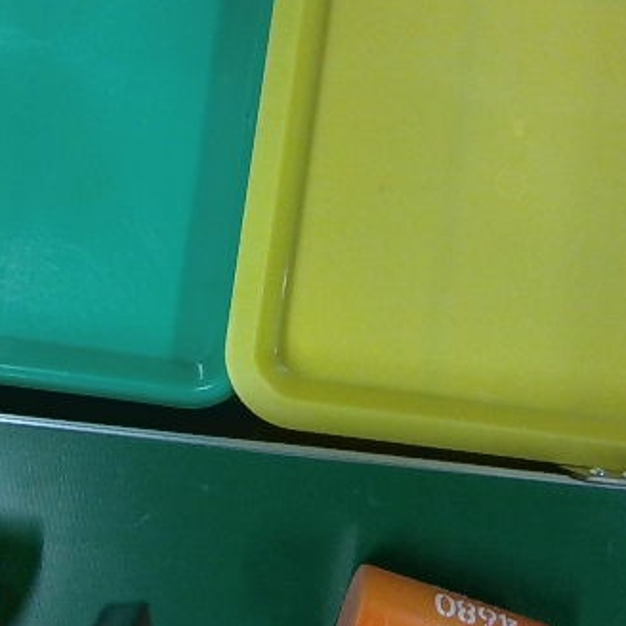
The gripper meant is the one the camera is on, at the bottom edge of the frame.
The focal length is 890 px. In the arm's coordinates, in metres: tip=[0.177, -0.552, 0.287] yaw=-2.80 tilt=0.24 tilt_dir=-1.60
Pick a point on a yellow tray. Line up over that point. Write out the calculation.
Yellow tray: pixel (518, 187)
Going straight down, the gripper lands at: (336, 489)
Gap right in the image ≈ 0.100 m
Gap up in the image ≈ 0.144 m
Image right, in the arm's axes = (cos(yaw), sin(yaw)) = (cos(-2.80), sin(-2.80)) = (-0.942, -0.335)
Image up, in the arm's axes = (-sin(yaw), cos(yaw)) = (0.335, -0.942)
Move = gap right × image right + gap up × image up = 0.100 × (-0.942, -0.335) + 0.144 × (0.335, -0.942) = (-0.046, -0.169) m
Target = tip + move = (0.177, -0.552) + (-0.046, -0.169) = (0.131, -0.721) m
Distance to move = √((-0.046)² + (-0.169)²) = 0.175 m
Lined up to begin with (within 0.02 m)? 0.175 ≥ 0.02, so no
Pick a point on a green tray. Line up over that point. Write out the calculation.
Green tray: pixel (8, 44)
Going straight down, the gripper lands at: (336, 489)
Gap right in the image ≈ -0.155 m
Gap up in the image ≈ 0.215 m
Image right, in the arm's axes = (cos(yaw), sin(yaw)) = (cos(-2.80), sin(-2.80)) = (-0.942, -0.335)
Image up, in the arm's axes = (-sin(yaw), cos(yaw)) = (0.335, -0.942)
Move = gap right × image right + gap up × image up = -0.155 × (-0.942, -0.335) + 0.215 × (0.335, -0.942) = (0.218, -0.151) m
Target = tip + move = (0.177, -0.552) + (0.218, -0.151) = (0.395, -0.703) m
Distance to move = √(0.218² + (-0.151)²) = 0.265 m
Lined up to begin with (within 0.02 m)? 0.265 ≥ 0.02, so no
